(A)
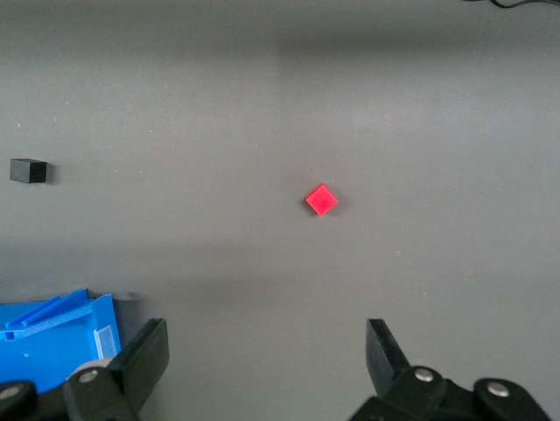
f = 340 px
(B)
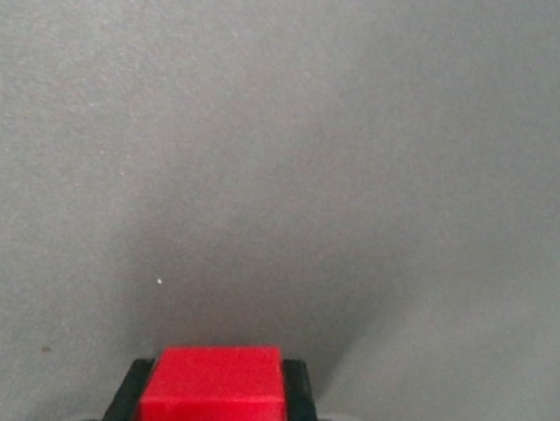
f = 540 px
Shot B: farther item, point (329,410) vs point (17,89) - point (329,410)
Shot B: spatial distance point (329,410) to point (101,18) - 5.6 inches
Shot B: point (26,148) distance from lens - 6.0 inches
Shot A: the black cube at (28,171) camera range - 21.7 inches
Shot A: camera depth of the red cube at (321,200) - 20.9 inches
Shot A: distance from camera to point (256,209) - 22.4 inches
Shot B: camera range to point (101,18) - 6.1 inches
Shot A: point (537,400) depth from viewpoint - 23.2 inches
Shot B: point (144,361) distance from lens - 6.2 inches
